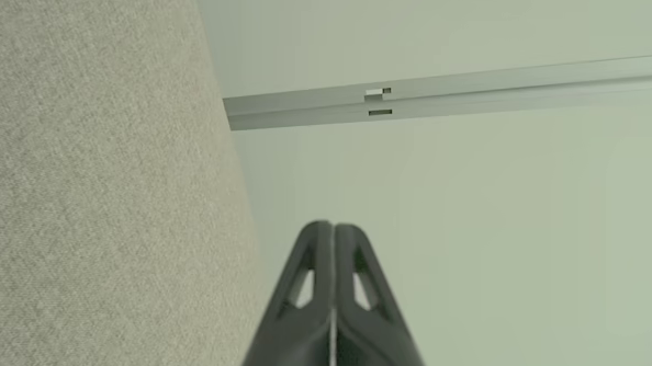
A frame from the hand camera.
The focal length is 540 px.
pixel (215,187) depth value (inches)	14.4
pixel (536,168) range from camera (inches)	31.9
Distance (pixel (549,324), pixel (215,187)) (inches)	32.5
